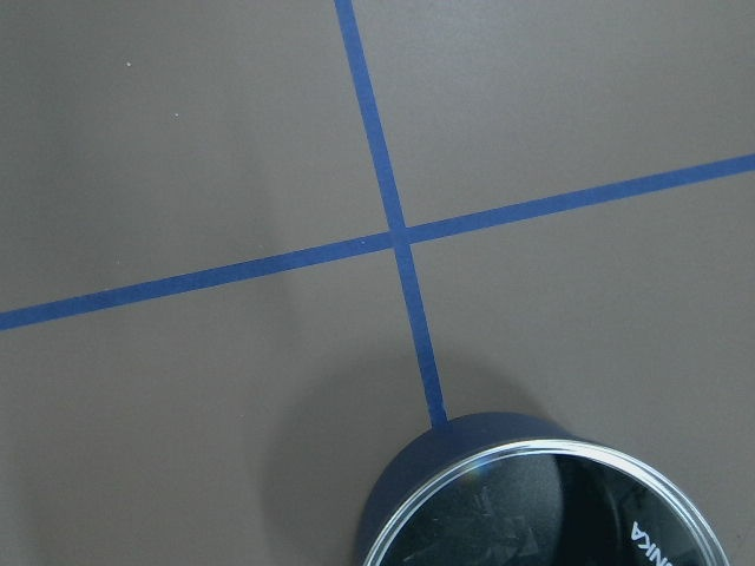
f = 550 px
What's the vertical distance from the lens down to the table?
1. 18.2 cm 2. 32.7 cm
2.
